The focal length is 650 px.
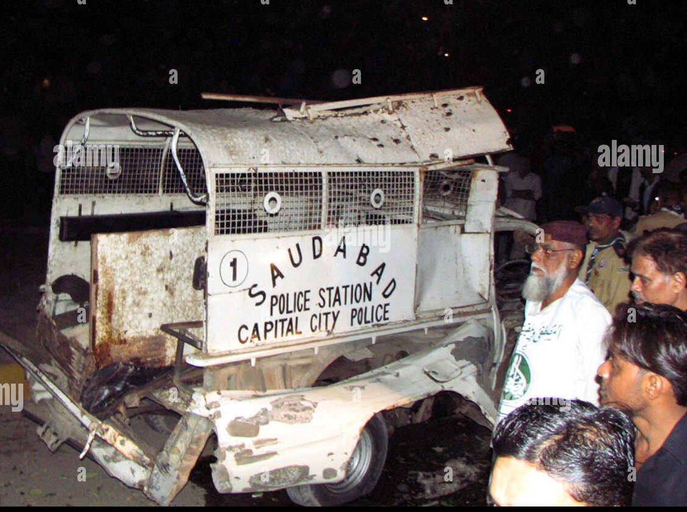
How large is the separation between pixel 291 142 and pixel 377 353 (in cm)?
177

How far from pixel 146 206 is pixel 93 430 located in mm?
2107

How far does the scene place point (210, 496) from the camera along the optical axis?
4920 mm

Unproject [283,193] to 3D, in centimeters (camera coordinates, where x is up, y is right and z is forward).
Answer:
(40, -38, 413)

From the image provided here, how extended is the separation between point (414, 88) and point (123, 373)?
13562 mm

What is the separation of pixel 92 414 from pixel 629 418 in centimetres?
362

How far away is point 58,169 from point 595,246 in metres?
4.25

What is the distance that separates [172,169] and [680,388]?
4.56 metres

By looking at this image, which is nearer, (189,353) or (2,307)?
(189,353)

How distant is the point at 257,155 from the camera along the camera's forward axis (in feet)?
13.1

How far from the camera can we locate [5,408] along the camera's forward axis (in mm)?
6173

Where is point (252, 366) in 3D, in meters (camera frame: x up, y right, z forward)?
(-0.71, -0.59, 4.19)

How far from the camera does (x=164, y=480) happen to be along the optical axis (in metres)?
3.94

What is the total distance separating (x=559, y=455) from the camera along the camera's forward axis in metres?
1.62

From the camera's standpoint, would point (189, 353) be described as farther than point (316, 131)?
Yes

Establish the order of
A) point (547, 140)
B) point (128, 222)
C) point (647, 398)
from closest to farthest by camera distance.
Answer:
point (647, 398) < point (128, 222) < point (547, 140)

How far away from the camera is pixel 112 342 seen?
4.93 meters

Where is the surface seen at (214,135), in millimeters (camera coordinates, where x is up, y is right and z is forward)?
(724, -777, 3927)

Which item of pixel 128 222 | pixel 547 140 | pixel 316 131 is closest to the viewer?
pixel 316 131

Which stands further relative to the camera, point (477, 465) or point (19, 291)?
point (19, 291)

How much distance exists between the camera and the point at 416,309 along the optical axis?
498cm

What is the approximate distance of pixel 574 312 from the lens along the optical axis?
3.19m

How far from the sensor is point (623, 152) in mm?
10676
